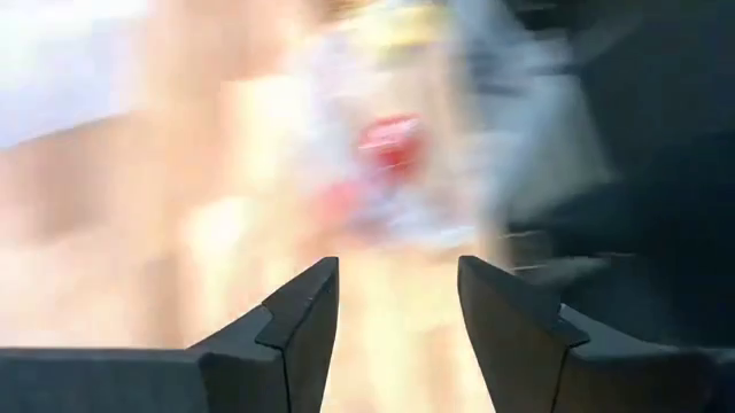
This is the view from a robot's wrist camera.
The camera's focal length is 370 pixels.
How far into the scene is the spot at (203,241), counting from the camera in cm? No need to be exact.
35
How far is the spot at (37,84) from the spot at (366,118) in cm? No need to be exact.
32
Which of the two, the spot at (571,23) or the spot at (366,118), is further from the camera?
spot at (571,23)
